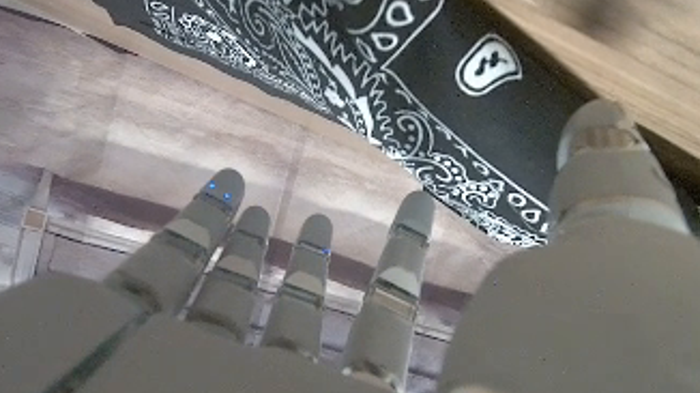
Query: From this vantage point, how far off is the surface at (467, 65)? (in cm)
Result: Approximately 14.8 centimeters.
Query: Please report the distance between the lens and the surface at (544, 24). (in cm)
Result: I'd say 14.6 centimeters.
Query: Say how far the surface at (469, 102) is from the surface at (372, 196). (in cm)
Result: roughly 52.4 centimeters
